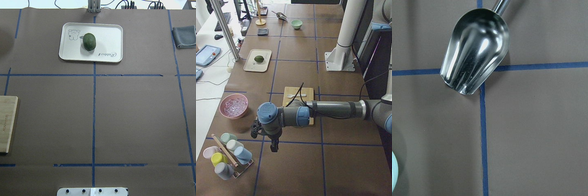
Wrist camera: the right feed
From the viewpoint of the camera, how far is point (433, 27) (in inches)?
13.97

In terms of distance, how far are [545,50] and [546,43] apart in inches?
0.56

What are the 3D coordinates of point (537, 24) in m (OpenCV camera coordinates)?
(0.088, -0.135, 0.346)

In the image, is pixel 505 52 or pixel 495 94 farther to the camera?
pixel 495 94

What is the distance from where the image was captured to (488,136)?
13.89 inches

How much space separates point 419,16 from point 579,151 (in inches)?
15.34

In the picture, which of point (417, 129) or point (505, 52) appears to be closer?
point (505, 52)

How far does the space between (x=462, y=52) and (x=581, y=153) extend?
0.280 metres

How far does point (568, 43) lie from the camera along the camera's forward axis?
34.4 centimetres

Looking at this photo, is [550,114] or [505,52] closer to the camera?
[505,52]

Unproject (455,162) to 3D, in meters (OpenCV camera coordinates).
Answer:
(-0.064, 0.122, 0.356)

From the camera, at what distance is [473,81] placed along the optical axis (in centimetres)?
33.6

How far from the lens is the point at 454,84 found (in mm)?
346

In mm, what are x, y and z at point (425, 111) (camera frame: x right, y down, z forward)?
(-123, 25, 357)

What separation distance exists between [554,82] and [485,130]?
156 millimetres

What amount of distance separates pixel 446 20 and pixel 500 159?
28.0 centimetres

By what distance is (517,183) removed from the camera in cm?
35.1

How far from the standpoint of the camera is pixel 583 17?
1.123 ft

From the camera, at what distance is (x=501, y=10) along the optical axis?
30.7 cm

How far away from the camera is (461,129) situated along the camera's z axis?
0.355 m

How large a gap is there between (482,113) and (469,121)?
0.094 feet
